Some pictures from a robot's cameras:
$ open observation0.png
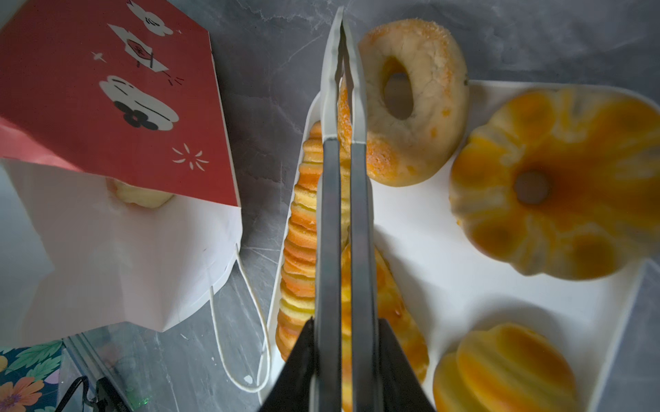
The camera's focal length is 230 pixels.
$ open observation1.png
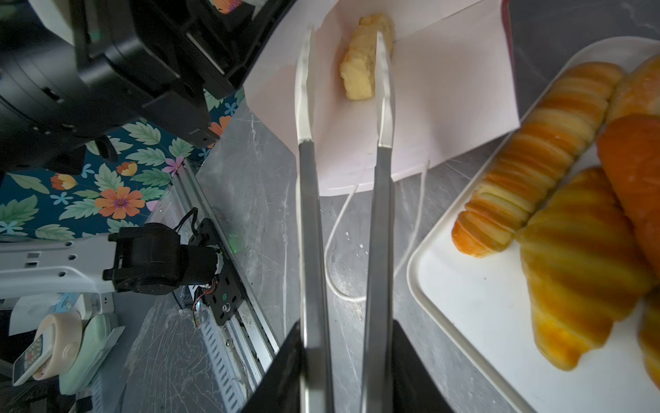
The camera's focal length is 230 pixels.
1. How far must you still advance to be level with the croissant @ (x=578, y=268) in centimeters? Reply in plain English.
The croissant @ (x=578, y=268) lies ahead of the gripper tips, along the gripper axis, by 6.4 centimeters.
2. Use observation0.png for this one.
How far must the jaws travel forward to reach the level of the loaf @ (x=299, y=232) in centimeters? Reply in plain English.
Along the gripper's pointing direction, the loaf @ (x=299, y=232) lies ahead of the fingertips by 9.0 centimeters.
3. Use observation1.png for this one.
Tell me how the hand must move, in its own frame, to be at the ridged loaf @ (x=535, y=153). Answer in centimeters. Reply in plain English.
The fingertips will meet the ridged loaf @ (x=535, y=153) after a gripper-frame move of 17.6 centimeters right, 2.8 centimeters up and 14.3 centimeters forward.
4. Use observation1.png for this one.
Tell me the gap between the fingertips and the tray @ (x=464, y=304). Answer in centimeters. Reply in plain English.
The separation between the fingertips and the tray @ (x=464, y=304) measures 19.2 centimeters.
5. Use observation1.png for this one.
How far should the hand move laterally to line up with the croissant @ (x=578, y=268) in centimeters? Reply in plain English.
The side-to-side move that centers the gripper on the croissant @ (x=578, y=268) is 17.0 centimeters right.
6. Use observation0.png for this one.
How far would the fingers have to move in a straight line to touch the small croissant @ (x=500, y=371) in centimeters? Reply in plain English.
From the fingertips, the distance to the small croissant @ (x=500, y=371) comes to 9.1 centimeters.
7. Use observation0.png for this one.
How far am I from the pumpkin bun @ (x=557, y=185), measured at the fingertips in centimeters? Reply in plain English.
Measured at the fingertips, my distance to the pumpkin bun @ (x=557, y=185) is 12.9 centimeters.
